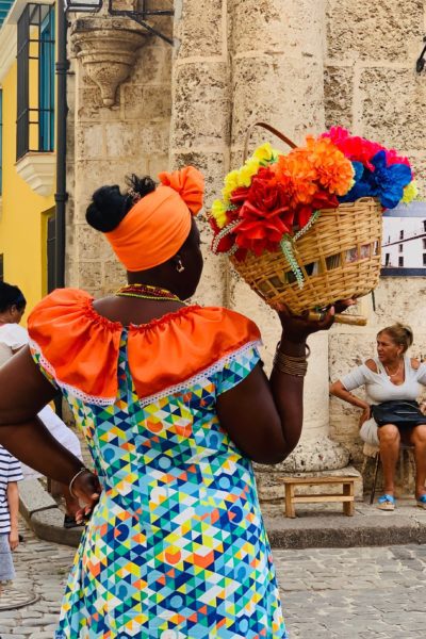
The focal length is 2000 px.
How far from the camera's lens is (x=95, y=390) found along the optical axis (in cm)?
443

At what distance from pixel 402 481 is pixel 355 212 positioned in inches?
334

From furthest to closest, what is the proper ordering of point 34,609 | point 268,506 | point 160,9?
point 160,9 > point 268,506 > point 34,609

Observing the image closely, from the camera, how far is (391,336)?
12823mm

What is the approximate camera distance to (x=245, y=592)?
4383 millimetres

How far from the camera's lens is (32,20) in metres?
23.6

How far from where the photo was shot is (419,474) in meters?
12.7

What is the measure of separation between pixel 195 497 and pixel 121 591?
27 cm

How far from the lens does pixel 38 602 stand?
953 centimetres

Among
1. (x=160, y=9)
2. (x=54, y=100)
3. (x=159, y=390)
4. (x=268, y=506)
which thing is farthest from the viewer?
(x=54, y=100)

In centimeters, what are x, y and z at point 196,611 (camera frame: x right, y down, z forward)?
(-4, 64, 437)

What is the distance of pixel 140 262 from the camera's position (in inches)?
180

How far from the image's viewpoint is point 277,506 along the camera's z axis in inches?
488

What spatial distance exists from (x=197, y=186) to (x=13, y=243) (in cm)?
2387

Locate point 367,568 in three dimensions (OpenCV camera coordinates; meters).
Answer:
(0.83, 1.33, 10.71)

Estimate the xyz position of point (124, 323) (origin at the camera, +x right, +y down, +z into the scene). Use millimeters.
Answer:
(-203, 9, 4558)

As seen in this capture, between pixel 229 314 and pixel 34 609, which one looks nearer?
pixel 229 314

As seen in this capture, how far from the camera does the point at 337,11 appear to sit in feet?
43.9

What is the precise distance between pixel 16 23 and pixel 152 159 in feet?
30.1

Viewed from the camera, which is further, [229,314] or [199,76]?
[199,76]

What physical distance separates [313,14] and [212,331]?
858cm

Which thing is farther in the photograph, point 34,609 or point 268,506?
point 268,506

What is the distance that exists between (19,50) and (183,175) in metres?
19.8
